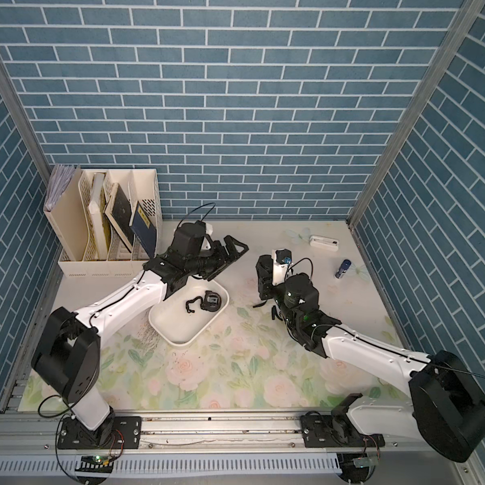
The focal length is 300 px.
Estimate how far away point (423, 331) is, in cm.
89.2
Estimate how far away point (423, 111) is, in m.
0.889
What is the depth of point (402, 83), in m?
0.859
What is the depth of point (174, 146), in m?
1.011
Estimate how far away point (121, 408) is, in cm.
79.4
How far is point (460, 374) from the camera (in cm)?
44.7
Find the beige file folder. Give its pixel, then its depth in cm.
(64, 206), 87.8 cm
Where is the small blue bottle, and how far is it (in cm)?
(346, 264), 99.2 cm
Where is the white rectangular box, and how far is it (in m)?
(332, 244), 1.139 m
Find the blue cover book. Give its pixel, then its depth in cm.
(145, 232), 105.1 cm
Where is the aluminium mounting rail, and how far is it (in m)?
(176, 450), 0.731 m
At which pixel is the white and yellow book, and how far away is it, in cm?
(97, 207), 89.5 cm
